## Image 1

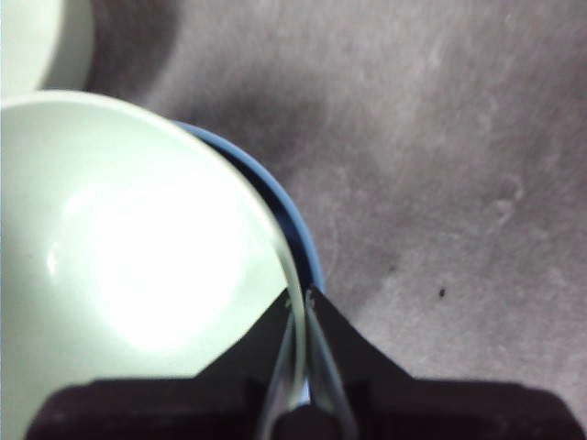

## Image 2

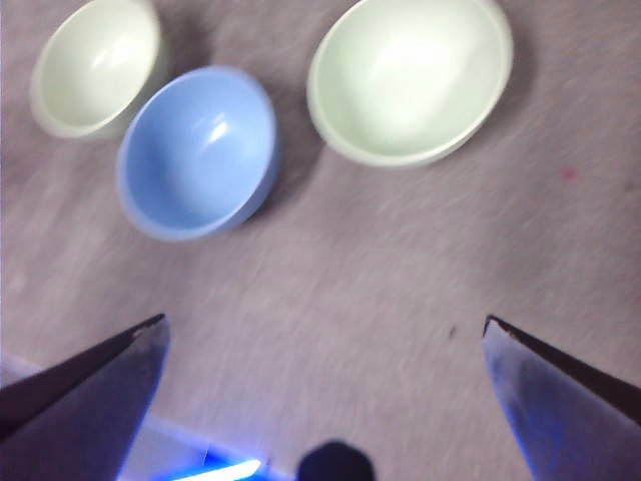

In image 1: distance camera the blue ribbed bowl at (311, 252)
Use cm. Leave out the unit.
18.2
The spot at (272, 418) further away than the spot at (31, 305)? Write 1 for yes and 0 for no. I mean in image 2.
0
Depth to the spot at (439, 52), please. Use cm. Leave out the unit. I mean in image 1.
19.1
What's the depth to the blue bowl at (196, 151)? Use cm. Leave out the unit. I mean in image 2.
41.2
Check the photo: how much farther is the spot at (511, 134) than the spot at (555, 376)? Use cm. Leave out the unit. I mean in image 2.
23.7
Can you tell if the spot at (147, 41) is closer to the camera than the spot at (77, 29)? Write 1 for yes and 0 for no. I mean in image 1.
0
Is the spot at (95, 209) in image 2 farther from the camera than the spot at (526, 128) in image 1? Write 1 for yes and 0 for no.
1
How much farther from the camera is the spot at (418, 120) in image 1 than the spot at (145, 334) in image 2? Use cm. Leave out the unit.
7.8
